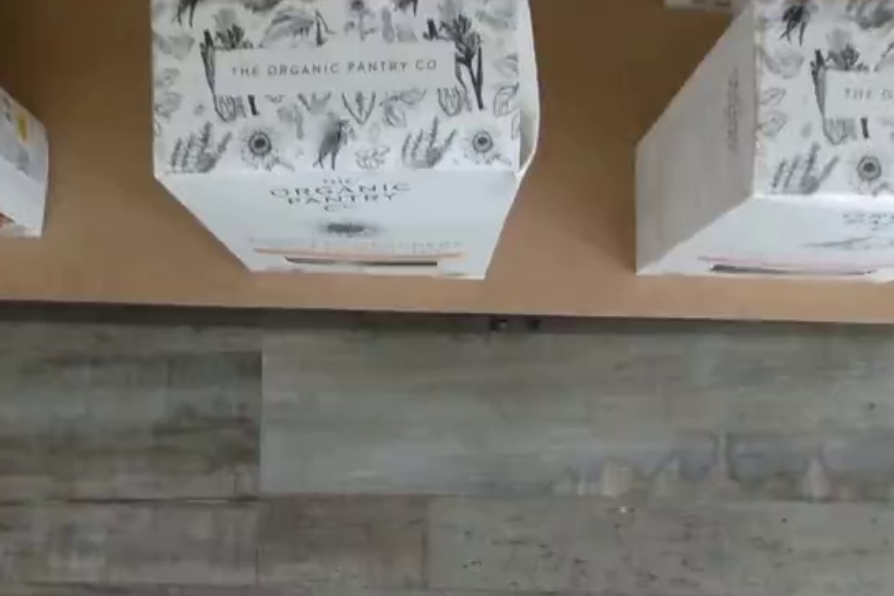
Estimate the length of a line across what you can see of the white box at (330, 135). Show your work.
Actual size: about 12.2 cm
Endpoints: (154, 135), (537, 135)
Size in the image = 537 - 154 = 383 px
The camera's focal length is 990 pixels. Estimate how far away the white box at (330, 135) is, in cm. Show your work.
Distance = focal length * actual size / size in the image = 990 * 12.2 / 383 = 31.5 cm
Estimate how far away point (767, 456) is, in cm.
55.8
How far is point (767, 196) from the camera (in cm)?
31.8
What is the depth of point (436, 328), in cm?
57.2
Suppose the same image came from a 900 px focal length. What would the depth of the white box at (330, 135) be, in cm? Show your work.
Distance = focal length * actual size / size in the image = 900 * 12.2 / 383 = 28.7 cm
